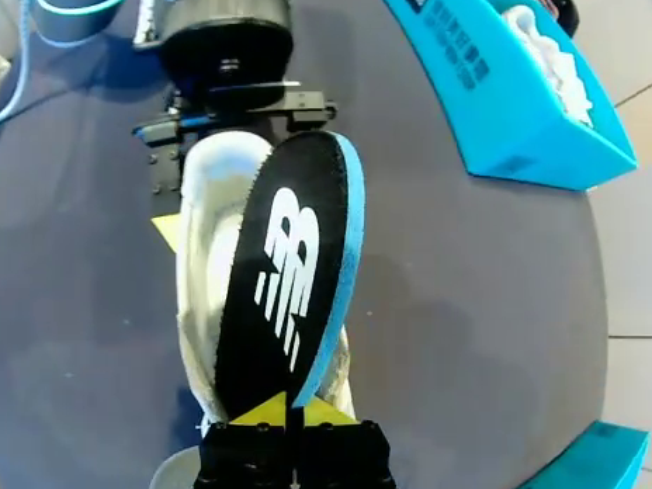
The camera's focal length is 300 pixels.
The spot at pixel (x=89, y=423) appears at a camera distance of 16 cm.
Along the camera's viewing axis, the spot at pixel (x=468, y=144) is 29 cm out.
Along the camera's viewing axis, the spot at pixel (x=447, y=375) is 24 cm out.
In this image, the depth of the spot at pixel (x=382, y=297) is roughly 24 cm.
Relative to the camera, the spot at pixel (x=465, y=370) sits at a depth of 25 cm.
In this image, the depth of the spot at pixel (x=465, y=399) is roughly 24 cm.
